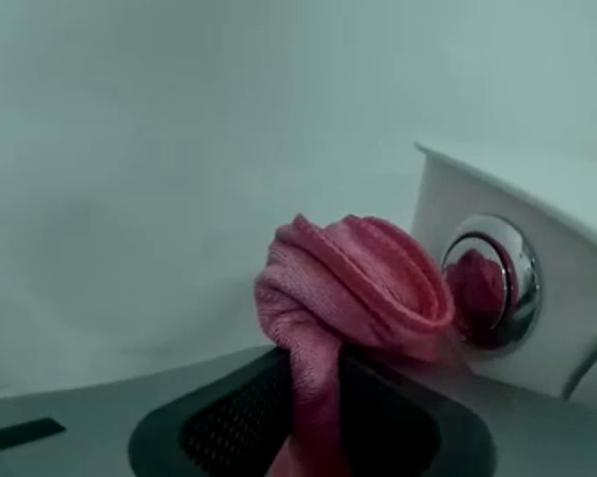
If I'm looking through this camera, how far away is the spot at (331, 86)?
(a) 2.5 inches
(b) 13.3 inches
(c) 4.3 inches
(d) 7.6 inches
d
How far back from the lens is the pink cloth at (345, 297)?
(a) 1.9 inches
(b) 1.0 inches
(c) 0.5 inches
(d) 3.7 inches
d
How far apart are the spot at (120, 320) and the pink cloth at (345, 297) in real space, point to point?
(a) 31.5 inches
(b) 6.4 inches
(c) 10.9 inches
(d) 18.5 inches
c
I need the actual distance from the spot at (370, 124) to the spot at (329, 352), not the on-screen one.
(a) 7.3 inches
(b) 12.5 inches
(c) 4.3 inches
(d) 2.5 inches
a
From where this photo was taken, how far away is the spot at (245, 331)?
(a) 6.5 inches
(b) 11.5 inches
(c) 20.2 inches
b
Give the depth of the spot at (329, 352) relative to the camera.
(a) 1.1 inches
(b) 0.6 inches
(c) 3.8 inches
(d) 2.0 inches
c
